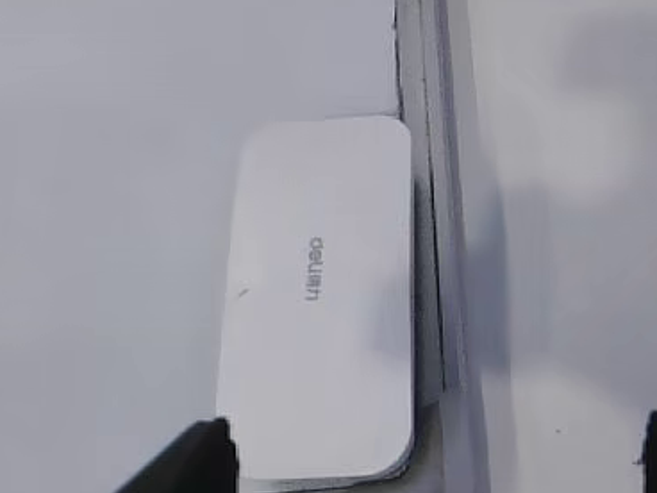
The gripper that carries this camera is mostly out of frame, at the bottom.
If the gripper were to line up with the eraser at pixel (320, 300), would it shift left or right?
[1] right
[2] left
2
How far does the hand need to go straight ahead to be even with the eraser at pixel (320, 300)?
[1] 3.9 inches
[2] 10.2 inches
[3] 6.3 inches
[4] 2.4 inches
3
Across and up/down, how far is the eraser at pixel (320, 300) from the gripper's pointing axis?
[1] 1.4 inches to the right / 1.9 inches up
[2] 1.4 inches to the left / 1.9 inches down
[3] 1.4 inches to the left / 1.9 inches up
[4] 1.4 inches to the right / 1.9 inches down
2
